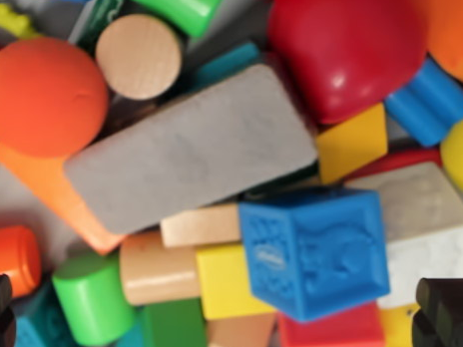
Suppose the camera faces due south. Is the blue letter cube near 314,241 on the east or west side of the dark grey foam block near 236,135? West
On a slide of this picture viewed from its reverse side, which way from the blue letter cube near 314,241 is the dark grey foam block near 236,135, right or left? Right
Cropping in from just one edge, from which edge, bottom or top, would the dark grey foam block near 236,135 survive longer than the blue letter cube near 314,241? Bottom
